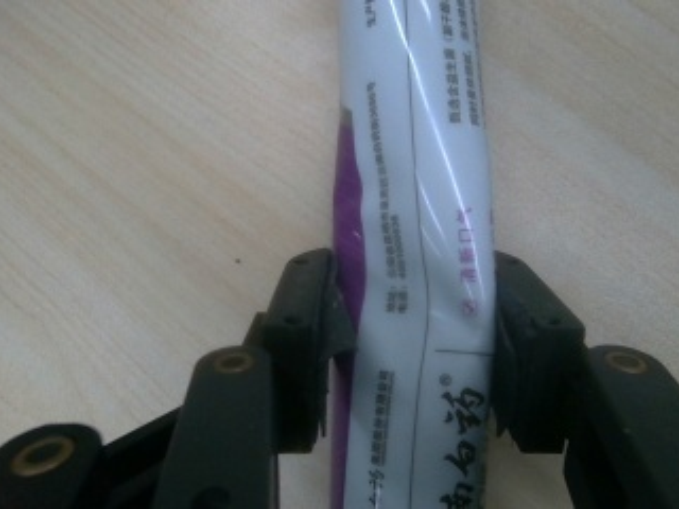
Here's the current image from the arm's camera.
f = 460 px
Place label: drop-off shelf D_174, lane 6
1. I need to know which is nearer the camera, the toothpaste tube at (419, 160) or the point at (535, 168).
the toothpaste tube at (419, 160)
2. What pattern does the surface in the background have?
Pale wood grain
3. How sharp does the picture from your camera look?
Slightly soft and grainy
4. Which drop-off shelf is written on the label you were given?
D_174
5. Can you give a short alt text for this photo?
A black two-fingered gripper holds a white and purple printed tube above a pale wood-grain surface.
